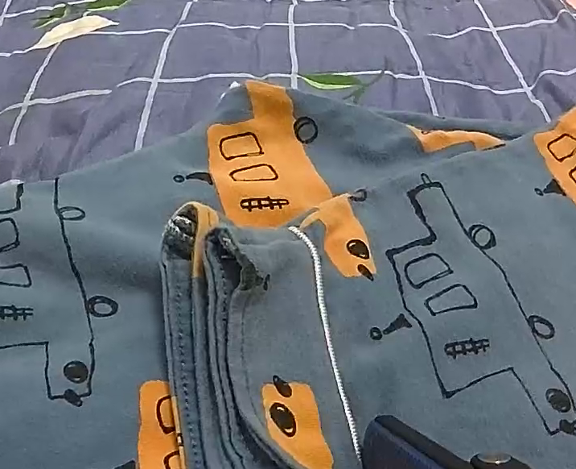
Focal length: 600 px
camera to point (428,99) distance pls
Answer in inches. approximately 11.2 in
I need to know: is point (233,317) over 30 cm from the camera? no
